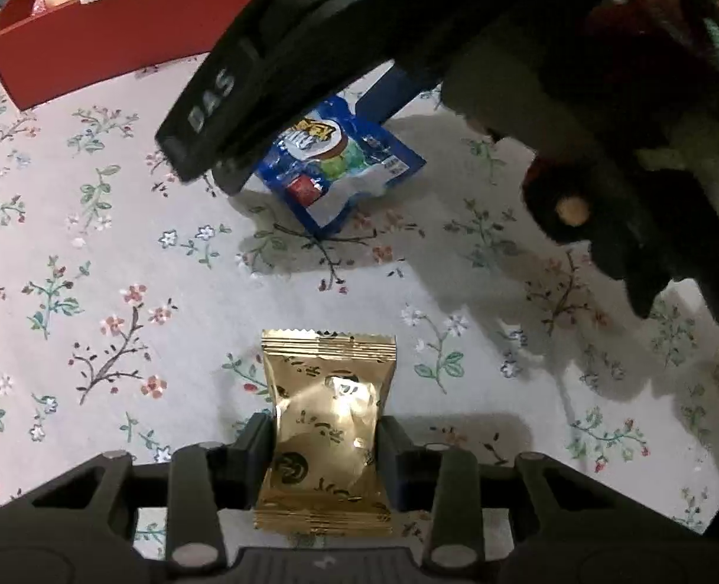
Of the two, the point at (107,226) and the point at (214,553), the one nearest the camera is the point at (214,553).
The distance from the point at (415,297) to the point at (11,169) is 26 cm.
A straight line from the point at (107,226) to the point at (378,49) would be 17 cm long.
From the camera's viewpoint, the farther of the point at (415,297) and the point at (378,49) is the point at (415,297).
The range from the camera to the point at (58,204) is 20 cm.
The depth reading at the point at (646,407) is 19 cm.
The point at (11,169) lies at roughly 21 cm from the camera.
